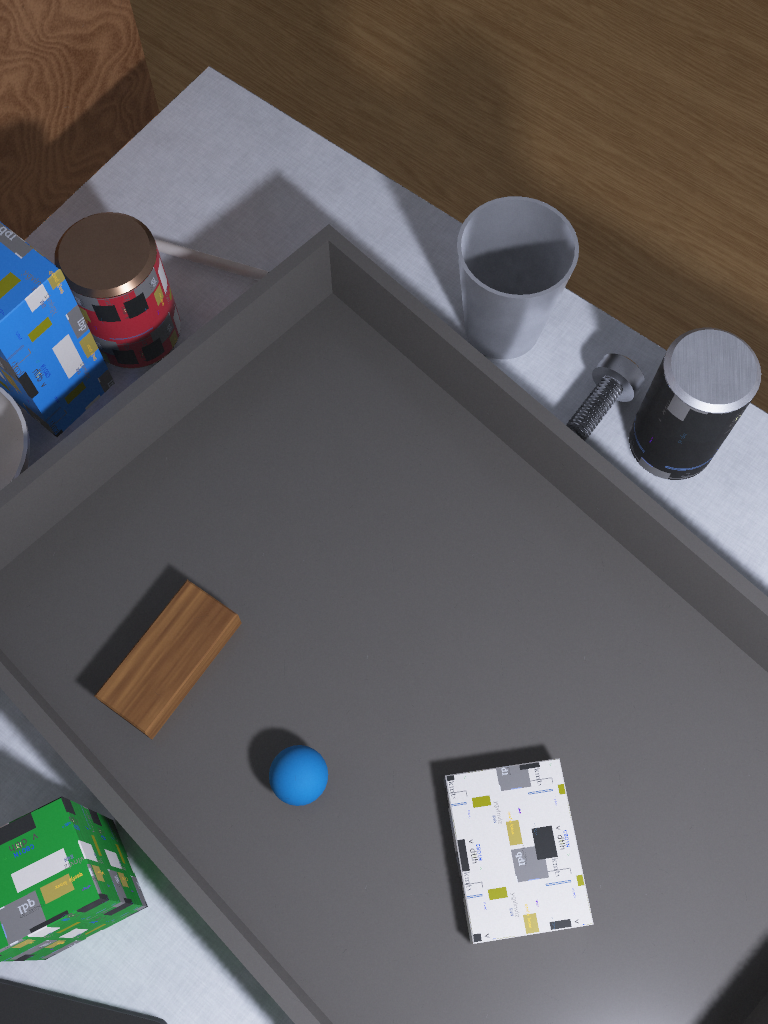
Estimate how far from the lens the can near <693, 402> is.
The can near <693, 402> has a depth from the camera of 72.9 centimeters.
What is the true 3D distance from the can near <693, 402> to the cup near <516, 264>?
The actual distance between the can near <693, 402> and the cup near <516, 264> is close to 20.8 centimeters.
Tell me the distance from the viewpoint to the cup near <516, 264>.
The camera sees the cup near <516, 264> at a depth of 86.2 centimeters.
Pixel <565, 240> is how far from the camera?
From where the picture was taken, pixel <565, 240> is about 80.3 centimeters away.
